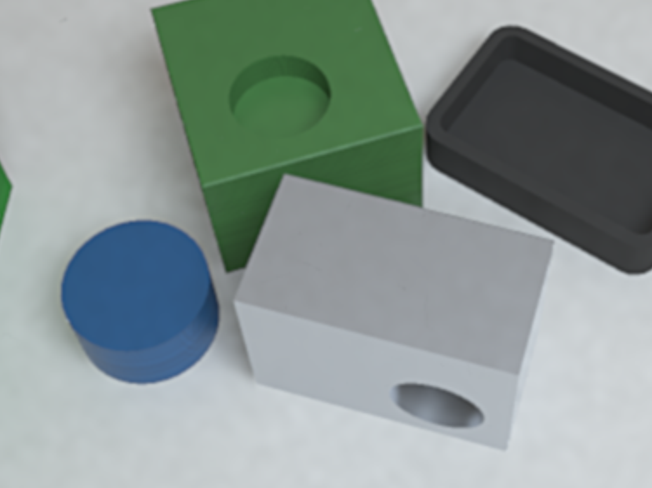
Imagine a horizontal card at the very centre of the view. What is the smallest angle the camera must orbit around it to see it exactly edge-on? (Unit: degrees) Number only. 61
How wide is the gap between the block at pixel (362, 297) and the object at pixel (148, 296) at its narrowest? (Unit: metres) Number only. 0.017
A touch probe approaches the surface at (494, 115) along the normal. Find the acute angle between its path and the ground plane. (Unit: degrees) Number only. 90
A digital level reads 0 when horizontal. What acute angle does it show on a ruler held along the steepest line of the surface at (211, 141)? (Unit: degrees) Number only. 0
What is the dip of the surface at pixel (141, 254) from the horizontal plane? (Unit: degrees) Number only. 0
